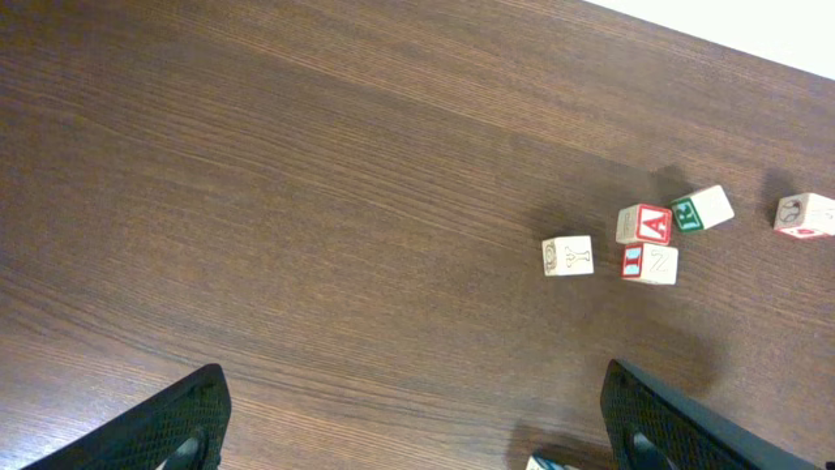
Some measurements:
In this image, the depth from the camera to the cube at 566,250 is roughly 34.2 cm.
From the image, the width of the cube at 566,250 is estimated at 3.9 cm.
